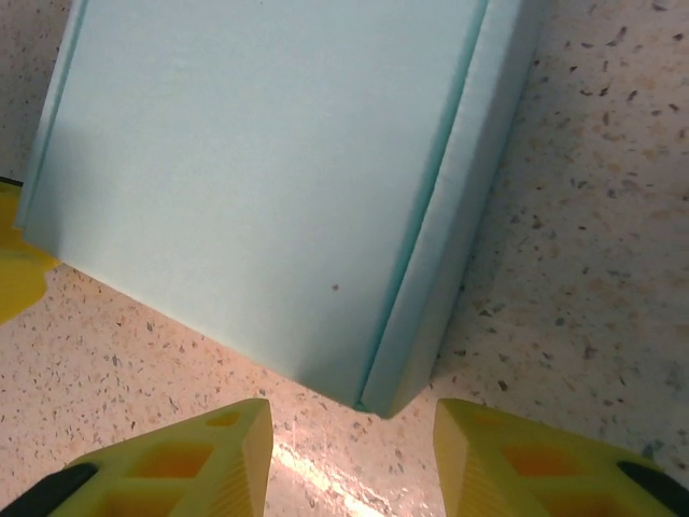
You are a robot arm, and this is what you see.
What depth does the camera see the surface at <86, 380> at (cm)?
19.4
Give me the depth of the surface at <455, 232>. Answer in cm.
9.1
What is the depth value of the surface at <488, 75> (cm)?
8.5
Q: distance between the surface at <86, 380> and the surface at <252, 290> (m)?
0.141
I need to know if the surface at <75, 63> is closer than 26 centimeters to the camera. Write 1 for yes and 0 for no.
1
